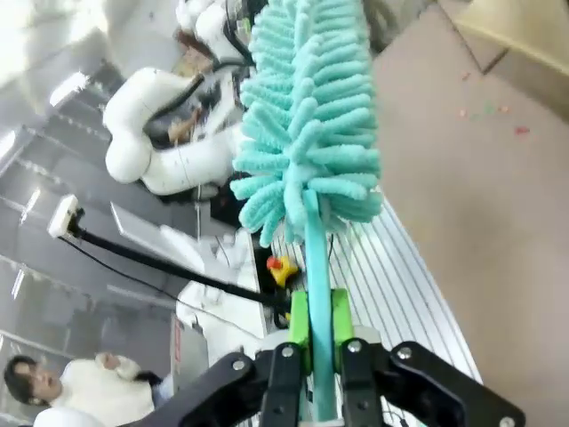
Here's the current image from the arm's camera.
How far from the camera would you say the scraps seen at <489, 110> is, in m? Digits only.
0.541

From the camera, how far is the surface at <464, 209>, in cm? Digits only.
52.2

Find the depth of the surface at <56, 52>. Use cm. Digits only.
233.5

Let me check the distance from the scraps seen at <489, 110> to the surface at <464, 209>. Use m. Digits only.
0.229

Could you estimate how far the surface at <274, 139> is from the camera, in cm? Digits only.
17.0

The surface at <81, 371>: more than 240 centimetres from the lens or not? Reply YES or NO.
NO.

